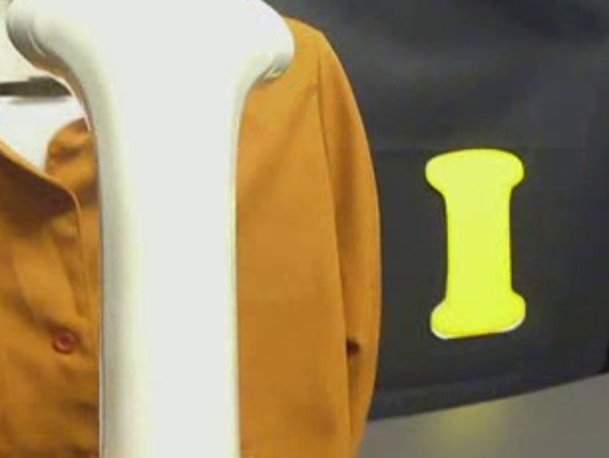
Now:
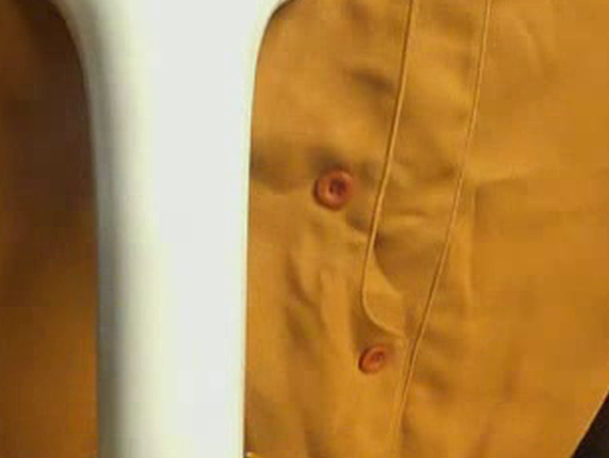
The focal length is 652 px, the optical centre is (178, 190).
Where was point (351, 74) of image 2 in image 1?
[77, 402]
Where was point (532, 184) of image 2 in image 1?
hidden
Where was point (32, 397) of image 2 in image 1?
out of view
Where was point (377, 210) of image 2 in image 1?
out of view
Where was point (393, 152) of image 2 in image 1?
hidden
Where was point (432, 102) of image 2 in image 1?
hidden
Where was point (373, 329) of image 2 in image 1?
out of view
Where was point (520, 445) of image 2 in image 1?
out of view
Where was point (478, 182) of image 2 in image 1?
hidden
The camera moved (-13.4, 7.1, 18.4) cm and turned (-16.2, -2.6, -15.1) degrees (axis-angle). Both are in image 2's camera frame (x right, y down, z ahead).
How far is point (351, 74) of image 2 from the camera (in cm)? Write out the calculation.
In image 1: (77, 402)
Lens distortion: too large to triangulate
Depth by eye ≈ 23.6 cm
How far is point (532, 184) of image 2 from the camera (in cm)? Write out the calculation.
In image 1: hidden, so can't triangulate
Depth by eye ≈ 24.4 cm
